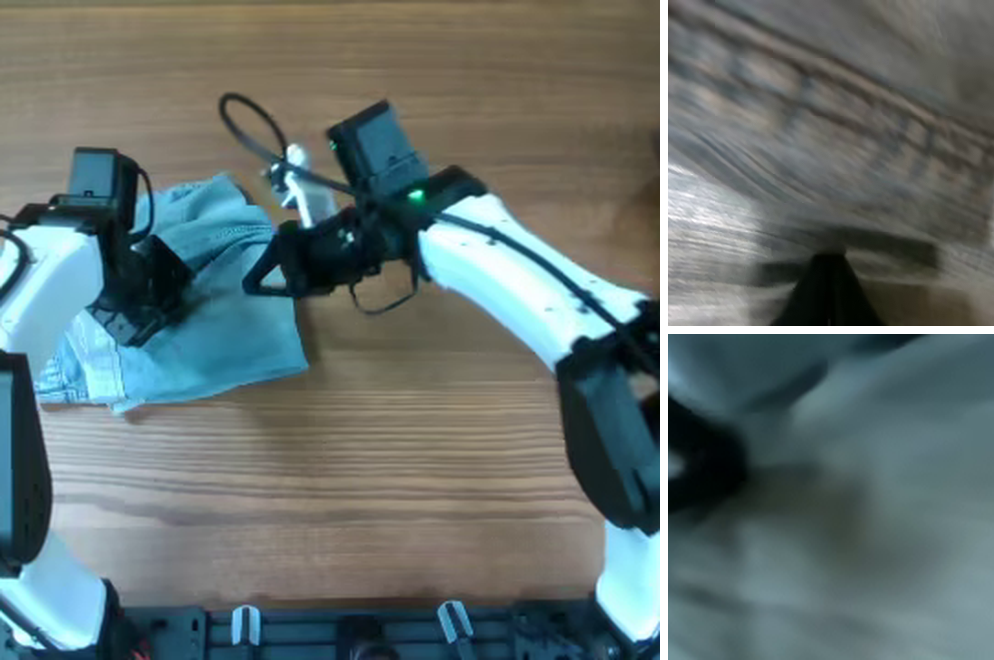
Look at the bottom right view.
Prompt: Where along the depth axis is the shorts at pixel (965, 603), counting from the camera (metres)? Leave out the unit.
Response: 0.182

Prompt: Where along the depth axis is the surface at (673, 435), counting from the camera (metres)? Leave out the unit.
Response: 0.182

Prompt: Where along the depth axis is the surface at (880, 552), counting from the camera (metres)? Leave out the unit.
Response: 0.194

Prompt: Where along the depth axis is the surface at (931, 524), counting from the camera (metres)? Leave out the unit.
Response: 0.187

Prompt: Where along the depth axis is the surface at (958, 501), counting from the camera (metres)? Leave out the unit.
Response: 0.184

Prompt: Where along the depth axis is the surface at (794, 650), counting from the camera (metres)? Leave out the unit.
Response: 0.208

